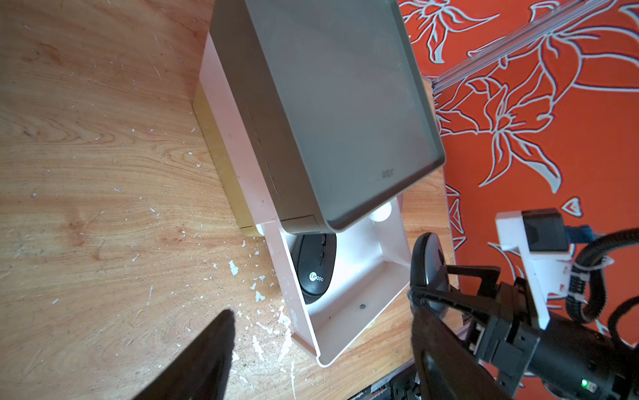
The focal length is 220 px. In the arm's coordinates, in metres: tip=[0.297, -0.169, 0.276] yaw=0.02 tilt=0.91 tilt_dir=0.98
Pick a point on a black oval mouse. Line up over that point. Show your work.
Black oval mouse: at (314, 247)
Going straight down, the gripper lands at: (207, 273)
Gap right in the picture ≈ 0.099 m
Gap up in the picture ≈ 0.031 m
Picture right, in the arm's axes = (cos(yaw), sin(yaw)) = (cos(0.02), sin(0.02)) = (1.000, 0.020)
Picture up, in the arm's axes = (-sin(yaw), cos(yaw)) = (-0.020, 1.000)
Move = gap right * picture right + gap up * picture up = 0.099 * (1.000, 0.020) + 0.031 * (-0.020, 1.000) = (0.098, 0.033) m
Target = tip + move = (0.297, -0.169) + (0.098, 0.033) = (0.395, -0.136) m
Length of the move = sqrt(0.098^2 + 0.033^2) = 0.103 m
Lined up before moving (within 0.02 m)? 0.103 >= 0.02, so no
